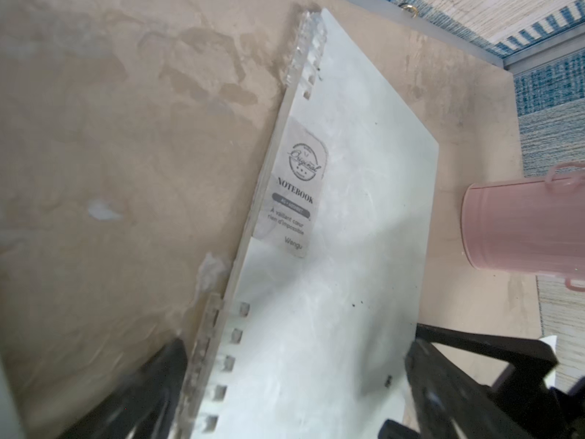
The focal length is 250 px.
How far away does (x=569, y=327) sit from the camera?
1.422ft

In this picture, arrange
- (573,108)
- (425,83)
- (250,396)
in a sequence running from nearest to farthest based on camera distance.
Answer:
(250,396) → (425,83) → (573,108)

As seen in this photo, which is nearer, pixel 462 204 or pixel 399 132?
pixel 399 132

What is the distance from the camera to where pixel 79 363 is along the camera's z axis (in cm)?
8.0

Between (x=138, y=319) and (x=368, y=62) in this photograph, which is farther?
(x=368, y=62)

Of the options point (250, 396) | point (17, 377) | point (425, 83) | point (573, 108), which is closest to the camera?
point (17, 377)

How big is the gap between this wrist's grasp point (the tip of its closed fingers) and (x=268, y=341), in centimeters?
1.8

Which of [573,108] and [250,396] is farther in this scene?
[573,108]

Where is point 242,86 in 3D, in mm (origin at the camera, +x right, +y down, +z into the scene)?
(-23, -57, 112)

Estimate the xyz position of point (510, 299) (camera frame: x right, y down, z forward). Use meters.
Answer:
(0.279, 0.095, 0.307)

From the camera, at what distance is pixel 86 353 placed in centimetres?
8.1

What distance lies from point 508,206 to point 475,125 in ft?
0.350

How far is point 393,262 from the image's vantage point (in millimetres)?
153

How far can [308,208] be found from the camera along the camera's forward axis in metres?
0.119

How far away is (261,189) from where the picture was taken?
11.0 centimetres

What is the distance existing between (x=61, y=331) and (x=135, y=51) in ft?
0.302

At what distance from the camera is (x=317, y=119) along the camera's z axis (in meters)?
0.123

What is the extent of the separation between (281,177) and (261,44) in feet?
0.206

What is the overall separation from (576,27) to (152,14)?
1.910ft

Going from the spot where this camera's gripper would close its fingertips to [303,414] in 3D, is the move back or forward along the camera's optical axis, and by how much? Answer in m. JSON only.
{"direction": "forward", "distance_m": 0.022}

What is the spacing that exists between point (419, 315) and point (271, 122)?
0.170 m

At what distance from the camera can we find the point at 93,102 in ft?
0.275

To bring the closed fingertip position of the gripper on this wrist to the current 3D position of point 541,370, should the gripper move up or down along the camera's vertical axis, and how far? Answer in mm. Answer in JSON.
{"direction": "down", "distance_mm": 39}

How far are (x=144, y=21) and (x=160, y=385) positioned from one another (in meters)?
0.120

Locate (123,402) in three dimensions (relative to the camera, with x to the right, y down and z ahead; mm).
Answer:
(-44, 45, 66)

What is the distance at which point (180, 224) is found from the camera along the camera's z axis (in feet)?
0.317

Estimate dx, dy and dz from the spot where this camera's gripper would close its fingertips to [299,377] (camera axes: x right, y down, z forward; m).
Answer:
(0.000, 0.022, 0.021)
